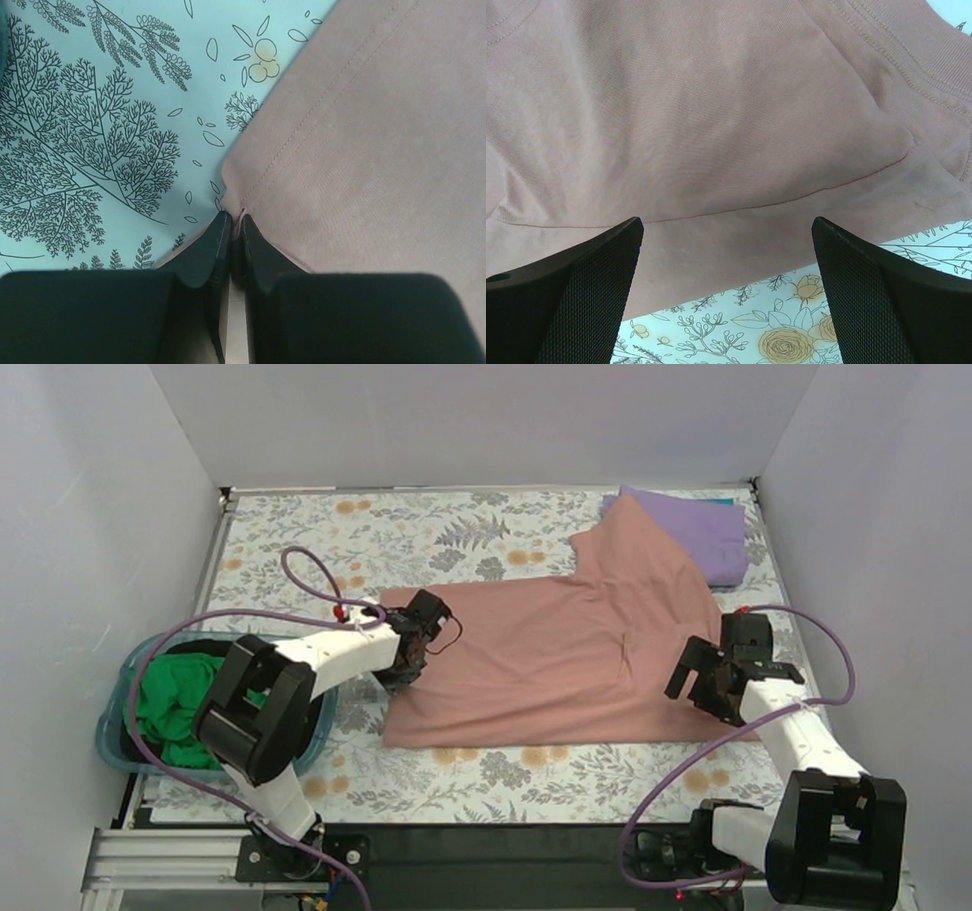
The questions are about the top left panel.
Question: Fingertips to the pink hem at x=245, y=203: how far?
Answer: Approximately 10 millimeters.

